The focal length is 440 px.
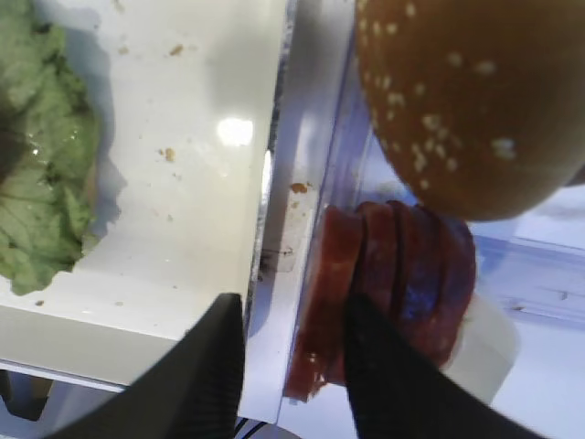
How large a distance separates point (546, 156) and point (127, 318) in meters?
0.199

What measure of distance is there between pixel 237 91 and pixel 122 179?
0.062m

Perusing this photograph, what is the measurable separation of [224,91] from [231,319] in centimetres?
9.1

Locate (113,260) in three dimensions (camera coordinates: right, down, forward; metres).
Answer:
(-0.082, 0.025, 0.203)

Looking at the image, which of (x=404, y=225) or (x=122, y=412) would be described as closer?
(x=122, y=412)

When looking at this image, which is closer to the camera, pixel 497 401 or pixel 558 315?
pixel 558 315

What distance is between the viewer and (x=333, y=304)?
127 millimetres

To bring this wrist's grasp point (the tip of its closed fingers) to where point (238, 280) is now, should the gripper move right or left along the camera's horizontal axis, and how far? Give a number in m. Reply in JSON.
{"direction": "left", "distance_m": 0.025}

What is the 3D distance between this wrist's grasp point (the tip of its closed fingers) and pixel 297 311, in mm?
91

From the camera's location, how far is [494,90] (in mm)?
68

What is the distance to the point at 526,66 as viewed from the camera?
0.064 metres

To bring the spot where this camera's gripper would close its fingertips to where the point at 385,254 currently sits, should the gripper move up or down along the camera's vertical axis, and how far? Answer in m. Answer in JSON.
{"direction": "up", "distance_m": 0.019}

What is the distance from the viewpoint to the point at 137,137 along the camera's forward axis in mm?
176

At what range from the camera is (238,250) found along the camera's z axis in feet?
0.635

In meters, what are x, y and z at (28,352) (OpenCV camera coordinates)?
(-0.123, 0.068, 0.207)

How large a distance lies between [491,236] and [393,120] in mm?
109

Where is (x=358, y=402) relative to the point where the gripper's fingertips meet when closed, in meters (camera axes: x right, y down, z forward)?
(0.016, 0.014, -0.011)

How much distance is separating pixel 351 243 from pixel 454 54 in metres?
0.069

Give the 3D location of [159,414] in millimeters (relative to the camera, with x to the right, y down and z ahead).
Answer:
(-20, 31, 67)

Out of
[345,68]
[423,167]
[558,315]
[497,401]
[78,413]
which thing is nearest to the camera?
[423,167]

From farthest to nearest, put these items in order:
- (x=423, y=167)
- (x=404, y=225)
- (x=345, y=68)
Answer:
(x=345, y=68) > (x=404, y=225) > (x=423, y=167)

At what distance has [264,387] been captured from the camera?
23.1 centimetres

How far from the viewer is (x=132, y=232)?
0.195 metres

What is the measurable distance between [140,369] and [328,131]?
0.139 metres

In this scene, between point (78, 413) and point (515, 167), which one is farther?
point (78, 413)

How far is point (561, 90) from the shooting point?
6.4 cm

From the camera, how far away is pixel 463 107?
0.241ft
